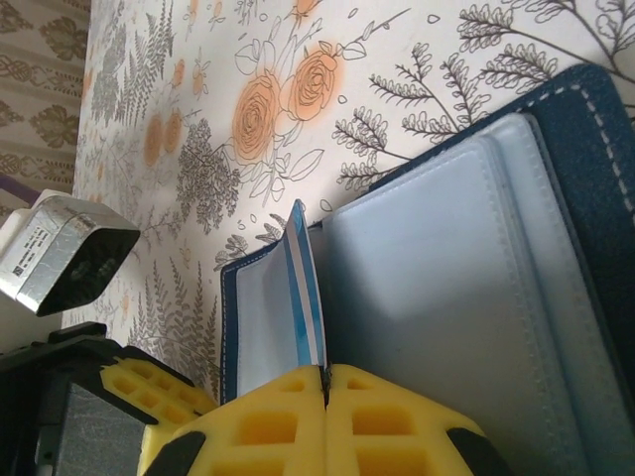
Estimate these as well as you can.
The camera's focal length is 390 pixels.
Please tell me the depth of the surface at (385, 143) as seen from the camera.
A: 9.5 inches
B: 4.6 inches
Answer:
B
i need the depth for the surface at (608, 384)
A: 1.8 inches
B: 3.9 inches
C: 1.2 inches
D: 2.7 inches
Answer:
D
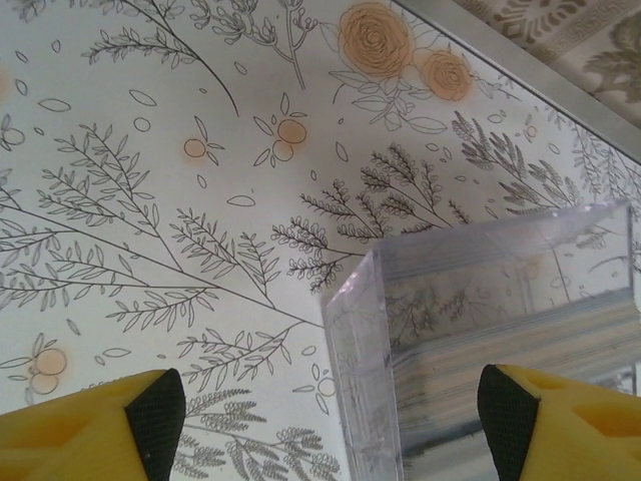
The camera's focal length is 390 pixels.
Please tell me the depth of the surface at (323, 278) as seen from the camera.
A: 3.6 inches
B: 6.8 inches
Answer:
B
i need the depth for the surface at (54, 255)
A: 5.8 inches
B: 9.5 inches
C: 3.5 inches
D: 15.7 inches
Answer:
A
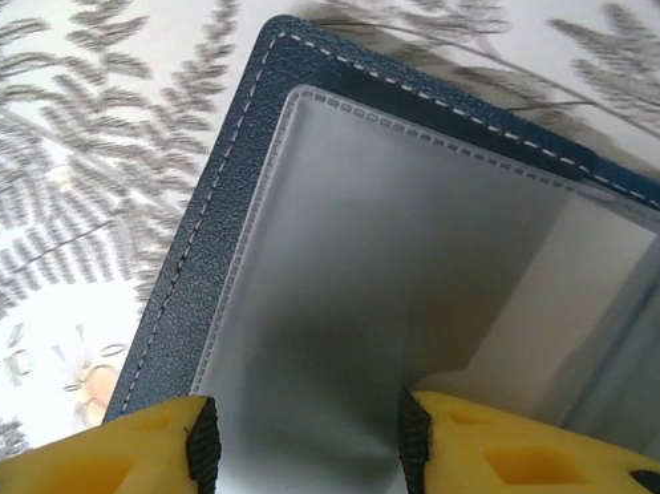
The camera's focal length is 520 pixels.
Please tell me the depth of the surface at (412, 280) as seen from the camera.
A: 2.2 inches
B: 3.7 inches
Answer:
B
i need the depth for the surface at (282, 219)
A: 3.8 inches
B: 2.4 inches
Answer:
A
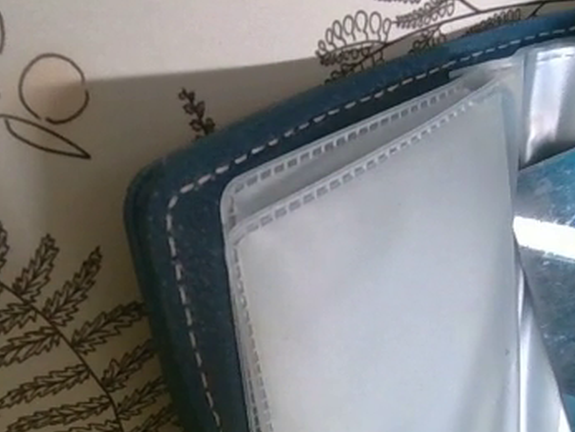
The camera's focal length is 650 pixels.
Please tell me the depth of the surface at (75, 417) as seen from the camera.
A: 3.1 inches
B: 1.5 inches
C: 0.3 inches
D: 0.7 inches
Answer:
A
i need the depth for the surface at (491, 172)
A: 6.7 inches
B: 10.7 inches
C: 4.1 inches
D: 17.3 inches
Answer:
C
